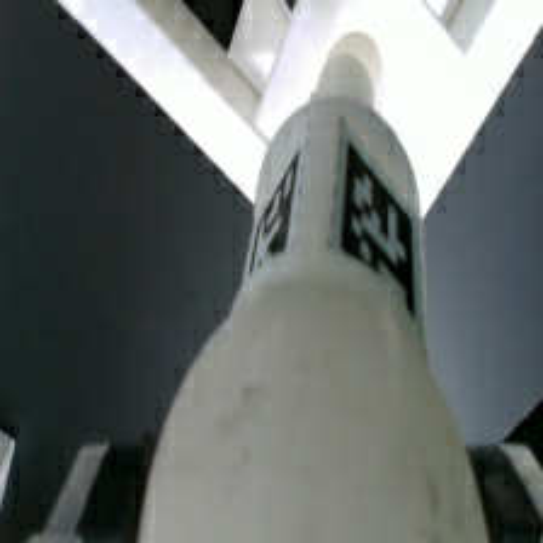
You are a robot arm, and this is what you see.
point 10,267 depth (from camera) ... 264mm
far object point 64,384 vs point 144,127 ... Point 64,384
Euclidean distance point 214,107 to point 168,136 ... 52mm
